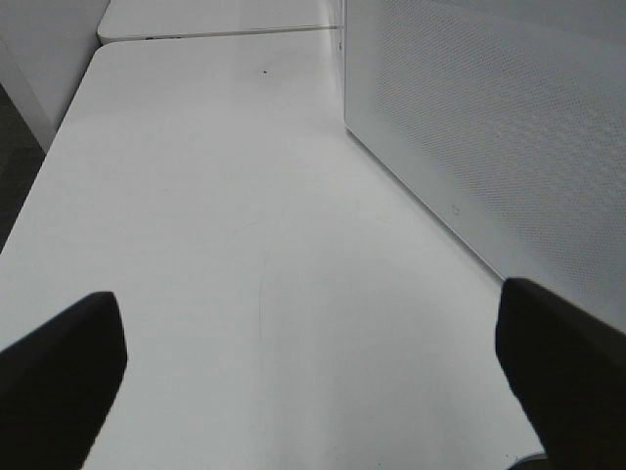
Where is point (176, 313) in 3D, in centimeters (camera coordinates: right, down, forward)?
(-11.4, 8.5, 41.0)

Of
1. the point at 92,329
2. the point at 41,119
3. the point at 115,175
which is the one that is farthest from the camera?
the point at 41,119

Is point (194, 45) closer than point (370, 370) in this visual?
No

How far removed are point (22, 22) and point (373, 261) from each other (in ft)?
1.548

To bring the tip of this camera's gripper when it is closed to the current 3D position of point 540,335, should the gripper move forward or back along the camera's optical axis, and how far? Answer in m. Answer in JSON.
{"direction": "back", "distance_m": 0.018}

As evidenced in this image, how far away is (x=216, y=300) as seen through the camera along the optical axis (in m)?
0.416

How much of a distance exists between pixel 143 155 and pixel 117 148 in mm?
36

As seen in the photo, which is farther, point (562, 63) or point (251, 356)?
point (251, 356)

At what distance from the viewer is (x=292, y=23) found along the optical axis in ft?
2.368

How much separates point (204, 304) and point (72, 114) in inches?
13.71

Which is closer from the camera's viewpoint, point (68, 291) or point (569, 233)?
point (569, 233)

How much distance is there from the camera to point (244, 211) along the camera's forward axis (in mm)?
481

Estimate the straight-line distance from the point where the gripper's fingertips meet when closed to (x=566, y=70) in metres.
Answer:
0.237

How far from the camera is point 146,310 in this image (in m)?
0.414

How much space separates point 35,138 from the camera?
2.146 ft

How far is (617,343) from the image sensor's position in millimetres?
87

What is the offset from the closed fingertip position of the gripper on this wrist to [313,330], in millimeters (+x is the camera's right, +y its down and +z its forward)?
(2, 63, 271)

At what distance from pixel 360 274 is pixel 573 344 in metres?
0.334

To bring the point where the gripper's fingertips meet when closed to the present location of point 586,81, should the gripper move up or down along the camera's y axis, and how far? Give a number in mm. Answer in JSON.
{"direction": "up", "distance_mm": 103}

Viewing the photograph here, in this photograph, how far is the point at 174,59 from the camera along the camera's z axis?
26.72 inches

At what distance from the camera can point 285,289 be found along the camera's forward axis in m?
0.419

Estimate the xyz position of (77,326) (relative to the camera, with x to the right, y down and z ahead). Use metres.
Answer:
(-0.048, 0.023, 0.100)

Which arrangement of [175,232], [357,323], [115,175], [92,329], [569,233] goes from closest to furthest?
[92,329]
[569,233]
[357,323]
[175,232]
[115,175]

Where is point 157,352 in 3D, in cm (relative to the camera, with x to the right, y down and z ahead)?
(-12.2, 11.0, 38.8)

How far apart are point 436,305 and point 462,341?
0.114ft

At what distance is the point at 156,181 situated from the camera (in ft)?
1.700

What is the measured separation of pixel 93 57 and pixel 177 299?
475 mm
